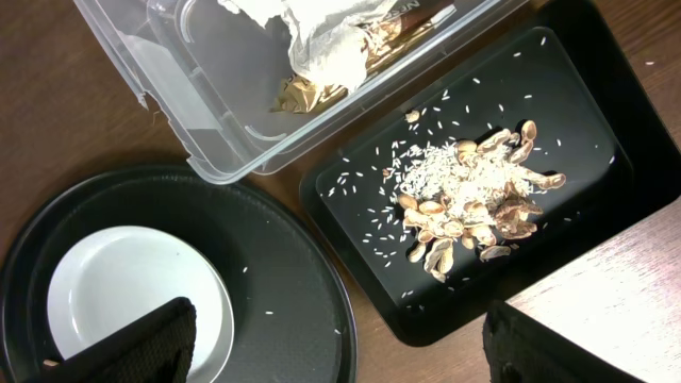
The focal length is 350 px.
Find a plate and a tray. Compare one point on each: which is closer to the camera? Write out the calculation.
Plate: pixel (131, 267), depth ≈ 34.2 cm
Tray: pixel (587, 105), depth ≈ 30.2 cm
Compare the depths: 30.2 < 34.2
Closer to the camera: tray
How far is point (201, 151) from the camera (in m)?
0.237
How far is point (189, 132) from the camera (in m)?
0.238
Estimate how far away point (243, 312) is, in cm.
34.3
